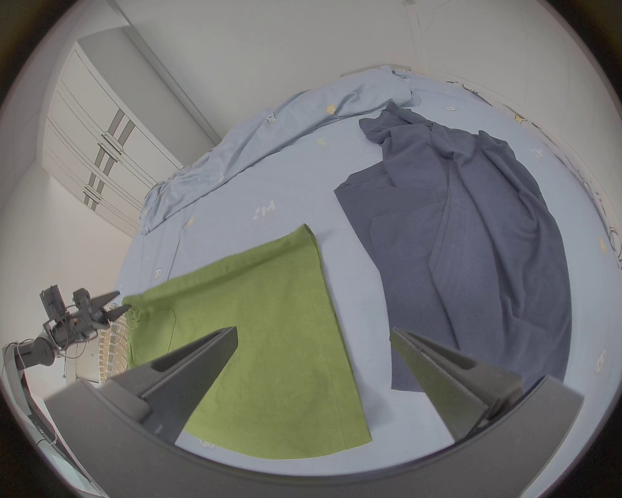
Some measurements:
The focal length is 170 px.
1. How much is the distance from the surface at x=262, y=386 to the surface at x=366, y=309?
Straight line: 14.4 centimetres.
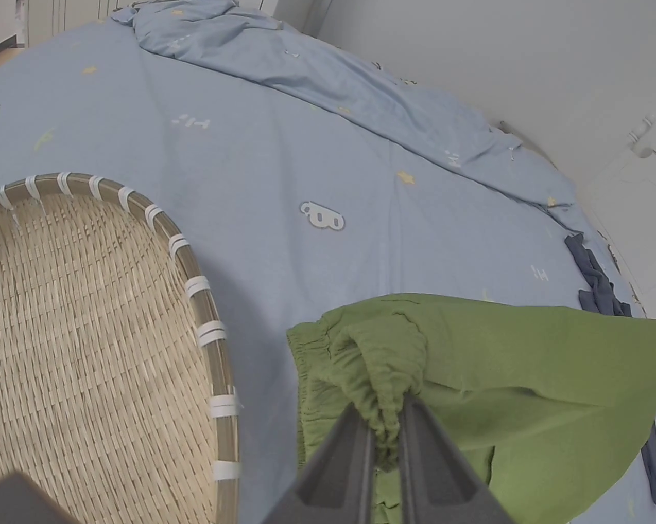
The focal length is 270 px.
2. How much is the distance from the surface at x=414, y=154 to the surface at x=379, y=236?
Straight line: 27.7 centimetres.
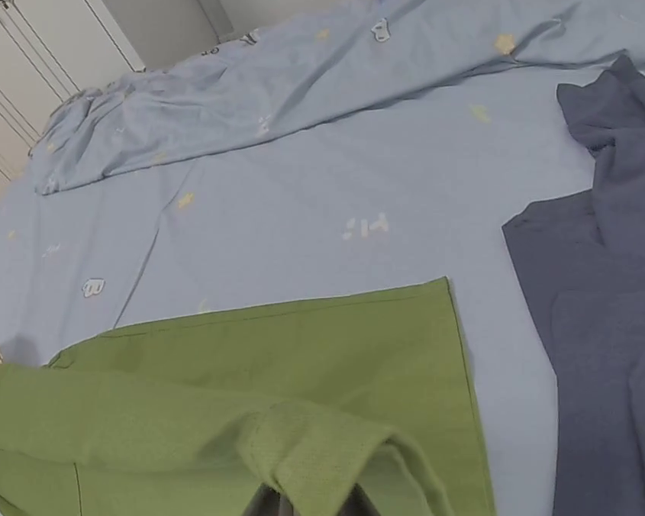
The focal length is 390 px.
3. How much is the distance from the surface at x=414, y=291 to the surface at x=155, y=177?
Straight line: 53.3 centimetres.
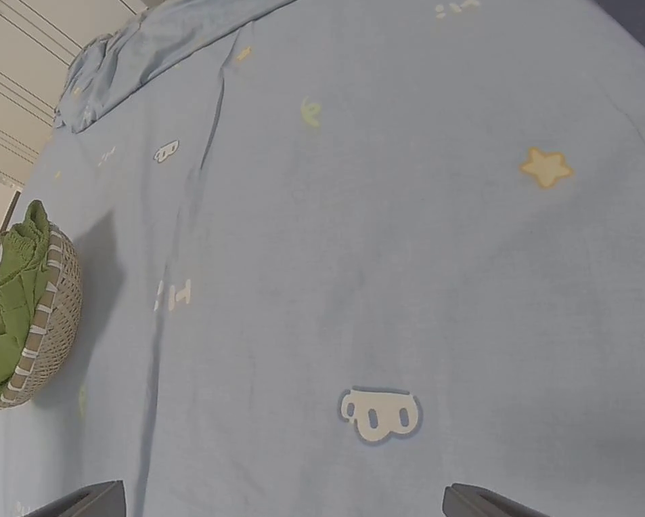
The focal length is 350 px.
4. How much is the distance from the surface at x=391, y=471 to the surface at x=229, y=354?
Straight line: 15.4 centimetres.
